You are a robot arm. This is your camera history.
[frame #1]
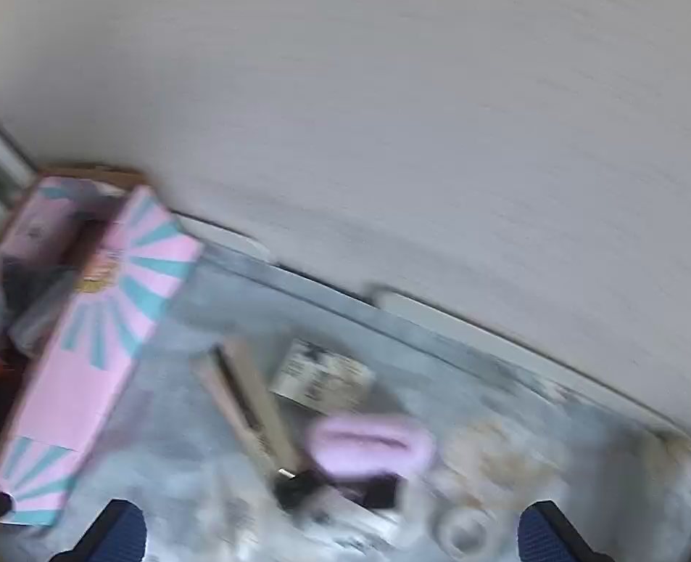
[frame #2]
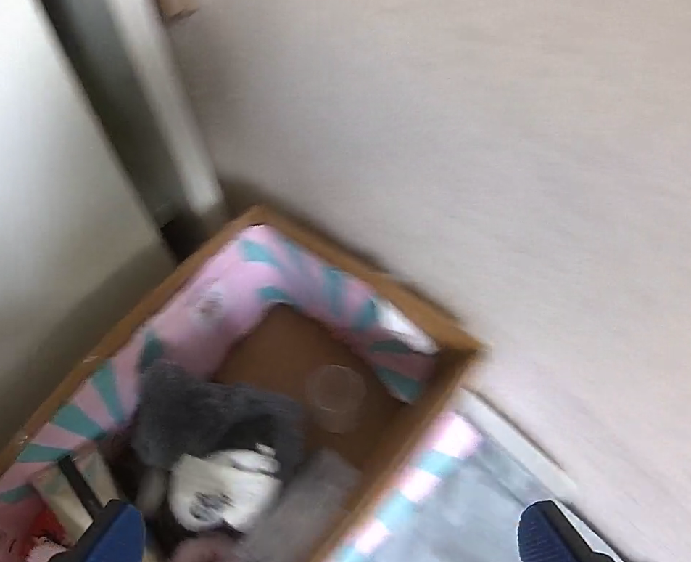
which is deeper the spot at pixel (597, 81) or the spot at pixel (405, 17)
The spot at pixel (405, 17).
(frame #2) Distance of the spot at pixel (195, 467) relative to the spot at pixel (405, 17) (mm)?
206 mm.
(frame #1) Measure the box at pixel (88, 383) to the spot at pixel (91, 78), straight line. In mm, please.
227 mm.
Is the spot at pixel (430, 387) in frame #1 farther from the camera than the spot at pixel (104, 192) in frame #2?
Yes.
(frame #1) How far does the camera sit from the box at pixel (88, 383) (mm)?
300 mm.
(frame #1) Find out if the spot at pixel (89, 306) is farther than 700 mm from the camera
No.
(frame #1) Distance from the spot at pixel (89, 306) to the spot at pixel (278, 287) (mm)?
150 mm.
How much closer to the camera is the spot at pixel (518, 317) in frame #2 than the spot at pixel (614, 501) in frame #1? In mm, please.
64 mm.
